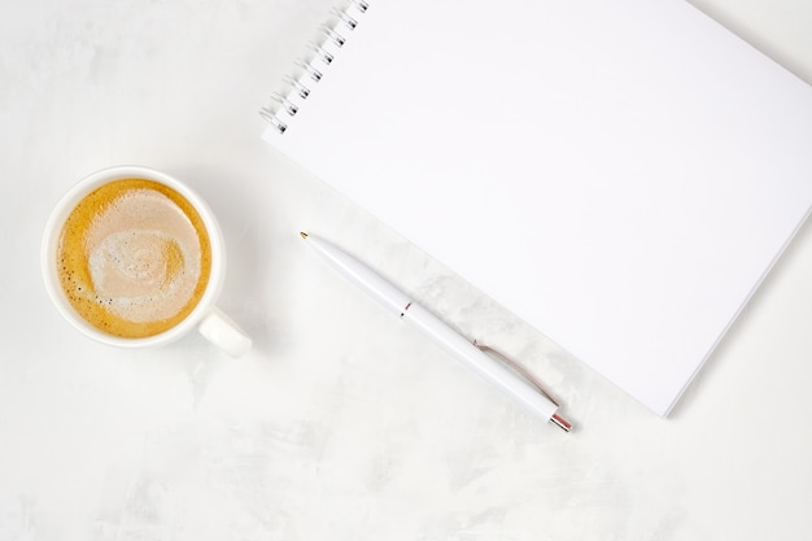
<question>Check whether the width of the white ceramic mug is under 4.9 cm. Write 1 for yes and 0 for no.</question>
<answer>0</answer>
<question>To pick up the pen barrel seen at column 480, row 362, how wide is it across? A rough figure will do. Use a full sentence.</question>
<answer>The pen barrel seen at column 480, row 362 measures 1 cm across.</answer>
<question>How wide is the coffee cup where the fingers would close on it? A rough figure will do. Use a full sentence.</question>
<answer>To fit around the coffee cup, the fingers should spread 8 cm.</answer>
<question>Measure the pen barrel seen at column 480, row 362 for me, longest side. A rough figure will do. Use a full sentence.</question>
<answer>Measured end to end, the pen barrel seen at column 480, row 362 is approximately 8 cm.</answer>
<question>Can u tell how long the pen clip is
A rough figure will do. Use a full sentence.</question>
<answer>The span of the pen clip along its longest direction is 5 cm.</answer>
